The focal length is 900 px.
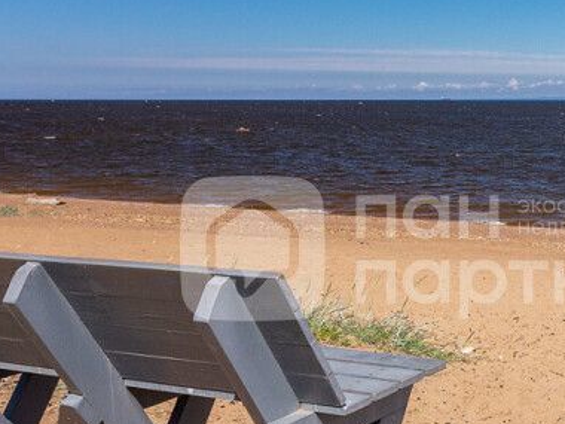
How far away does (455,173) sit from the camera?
3229 centimetres

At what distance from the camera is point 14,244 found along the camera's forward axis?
45.3 feet

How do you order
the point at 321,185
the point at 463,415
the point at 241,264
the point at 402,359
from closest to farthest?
the point at 402,359
the point at 463,415
the point at 241,264
the point at 321,185

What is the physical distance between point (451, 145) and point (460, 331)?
144 feet

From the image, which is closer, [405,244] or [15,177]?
[405,244]

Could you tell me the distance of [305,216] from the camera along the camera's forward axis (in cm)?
1996

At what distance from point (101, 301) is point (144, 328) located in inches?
6.0

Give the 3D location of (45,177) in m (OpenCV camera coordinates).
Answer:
(-7.51, -1.11, 30.86)

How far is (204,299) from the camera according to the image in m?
2.48

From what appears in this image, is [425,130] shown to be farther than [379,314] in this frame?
Yes

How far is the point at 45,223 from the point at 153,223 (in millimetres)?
1916

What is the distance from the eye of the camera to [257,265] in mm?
12203

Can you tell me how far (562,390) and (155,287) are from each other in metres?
4.14

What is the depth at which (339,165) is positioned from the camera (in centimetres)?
3638

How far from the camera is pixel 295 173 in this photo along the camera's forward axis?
33626 millimetres

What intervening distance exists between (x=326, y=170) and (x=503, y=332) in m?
26.8

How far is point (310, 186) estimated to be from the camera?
2879 cm

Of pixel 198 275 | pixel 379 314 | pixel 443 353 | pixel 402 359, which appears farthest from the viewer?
pixel 379 314

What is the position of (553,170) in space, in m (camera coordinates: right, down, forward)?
(10.45, -1.61, 33.53)

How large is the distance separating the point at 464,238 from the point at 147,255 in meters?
5.80

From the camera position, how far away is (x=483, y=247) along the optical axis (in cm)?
1430

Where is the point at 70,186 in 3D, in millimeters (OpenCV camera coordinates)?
(-5997, -736, 27500)

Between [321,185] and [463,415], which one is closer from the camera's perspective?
[463,415]
